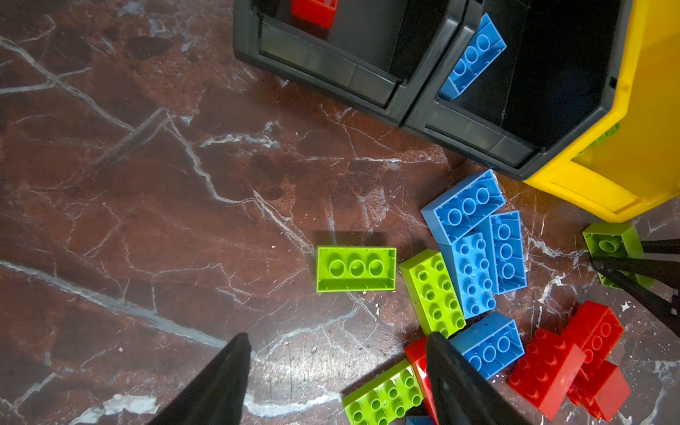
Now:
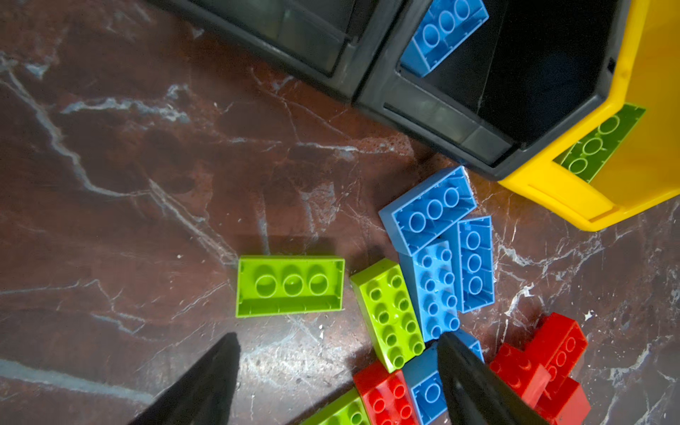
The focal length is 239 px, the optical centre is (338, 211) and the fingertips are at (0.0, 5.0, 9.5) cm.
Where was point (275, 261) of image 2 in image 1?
[342, 250]
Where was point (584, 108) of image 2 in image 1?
[593, 117]
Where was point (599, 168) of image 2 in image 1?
[619, 165]
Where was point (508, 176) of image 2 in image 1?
[532, 175]
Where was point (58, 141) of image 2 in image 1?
[198, 166]
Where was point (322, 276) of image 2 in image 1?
[378, 261]
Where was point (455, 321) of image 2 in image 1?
[491, 301]
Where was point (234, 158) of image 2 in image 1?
[310, 172]
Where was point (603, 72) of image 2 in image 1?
[606, 88]
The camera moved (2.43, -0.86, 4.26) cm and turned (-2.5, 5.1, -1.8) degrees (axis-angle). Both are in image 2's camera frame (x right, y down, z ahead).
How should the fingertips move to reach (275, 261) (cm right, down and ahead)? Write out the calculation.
In image 1: (342, 250)
Lens distortion: small
With the camera's turn undone = (342, 250) rotated by (2.5, -5.1, 1.8) degrees = (320, 239)
Shift in x = 320 - 275 = 45 px
Pixels from centre = 320 - 338 = -18 px
Depth = (focal length × move right - pixels from centre × move ahead) / shift = (239 × 2.43 - (-18) × 4.26) / 45 = (580.77 - (-76.68)) / 45 = 657.45 / 45 = 14.6 cm
Right of the camera ≈ -3.9 cm
Down from the camera ≈ 2.9 cm
From the fingertips = (right, down, depth) - fingertips = (-3.9, 2.9, 14.6) - (0.0, 5.0, 9.5) = (-3.9, -2.1, 5.1) cm
Would the fingertips close on that exact spot? no
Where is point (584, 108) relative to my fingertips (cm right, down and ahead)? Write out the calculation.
In image 1: (593, 117)
Lens distortion: small
With the camera's turn undone = (593, 117) rotated by (2.5, -5.1, 1.8) degrees = (558, 121)
Shift in x = 558 - 584 = -26 px
Pixels from centre = 558 - 338 = 220 px
Depth = (focal length × move right - pixels from centre × move ahead) / shift = (239 × 2.43 - 220 × 4.26) / (-26) = (580.77 - 937.2) / (-26) = -356.43 / (-26) = 13.7 cm
Right of the camera ≈ 14.2 cm
Down from the camera ≈ -5.5 cm
From the fingertips = (right, down, depth) - fingertips = (14.2, -5.5, 13.7) - (0.0, 5.0, 9.5) = (14.2, -10.5, 4.2) cm
Would the fingertips close on that exact spot? no
